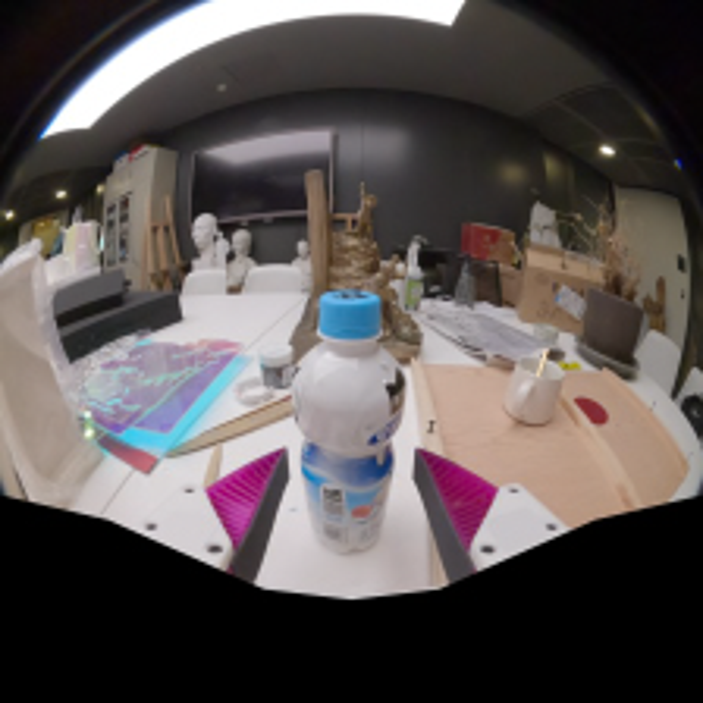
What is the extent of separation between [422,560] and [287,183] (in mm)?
2655

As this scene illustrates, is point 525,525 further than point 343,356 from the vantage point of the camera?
No

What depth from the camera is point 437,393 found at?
16.81 inches

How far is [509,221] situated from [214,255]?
2.857m

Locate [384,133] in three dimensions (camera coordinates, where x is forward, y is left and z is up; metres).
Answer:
(1.950, -0.293, 2.031)

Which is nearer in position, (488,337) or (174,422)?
(174,422)

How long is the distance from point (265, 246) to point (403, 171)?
4.899 ft

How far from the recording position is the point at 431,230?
2.302m

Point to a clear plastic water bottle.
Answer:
(346, 425)

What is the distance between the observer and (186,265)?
2.399 m

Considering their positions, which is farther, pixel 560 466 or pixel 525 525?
pixel 560 466

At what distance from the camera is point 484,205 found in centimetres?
216.2

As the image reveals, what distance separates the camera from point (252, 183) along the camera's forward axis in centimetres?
210.2

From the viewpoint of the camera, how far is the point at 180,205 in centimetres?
221.3

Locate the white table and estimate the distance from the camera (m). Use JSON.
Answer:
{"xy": [412, 535], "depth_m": 0.201}

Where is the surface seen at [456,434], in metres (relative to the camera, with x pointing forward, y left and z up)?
(0.331, -0.136, -0.111)

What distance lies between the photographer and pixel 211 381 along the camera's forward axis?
37.7 cm

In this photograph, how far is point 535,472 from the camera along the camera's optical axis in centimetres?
25.0

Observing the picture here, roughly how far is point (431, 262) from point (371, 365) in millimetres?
2366
